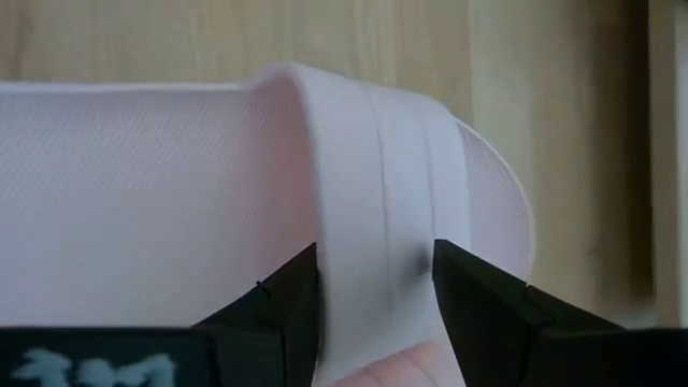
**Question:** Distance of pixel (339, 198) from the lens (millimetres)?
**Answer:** 99 millimetres

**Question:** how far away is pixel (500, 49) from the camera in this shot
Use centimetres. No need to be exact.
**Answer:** 20 centimetres

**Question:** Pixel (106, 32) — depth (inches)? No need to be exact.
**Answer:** 5 inches

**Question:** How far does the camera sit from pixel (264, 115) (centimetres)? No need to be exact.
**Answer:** 12 centimetres

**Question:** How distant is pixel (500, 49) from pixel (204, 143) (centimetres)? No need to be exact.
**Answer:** 18 centimetres

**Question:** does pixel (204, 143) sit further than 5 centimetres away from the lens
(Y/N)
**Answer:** Y

